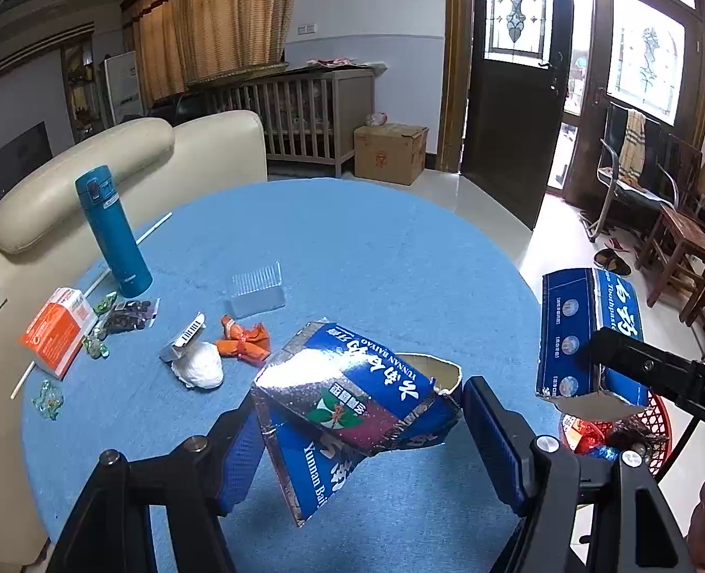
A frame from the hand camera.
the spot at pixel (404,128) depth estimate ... 213.9 cm
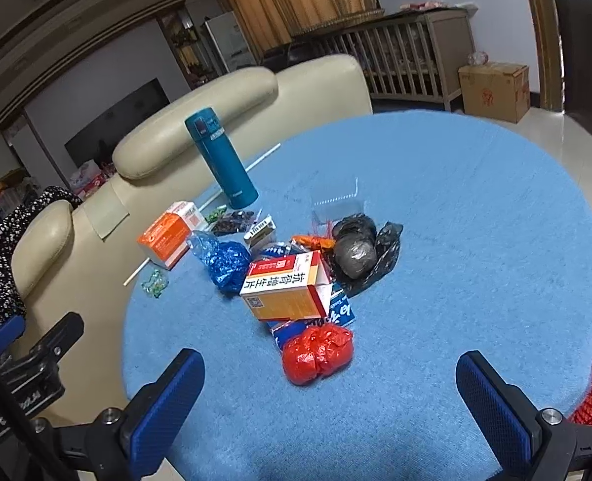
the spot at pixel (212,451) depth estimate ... 26.2 cm
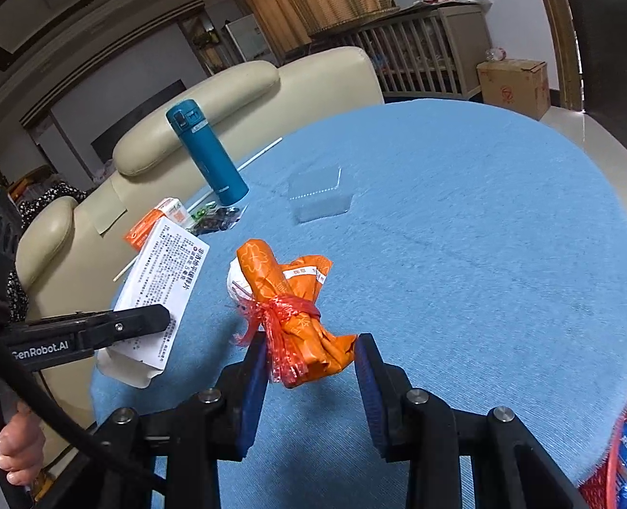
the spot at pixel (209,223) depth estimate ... 50.1 cm
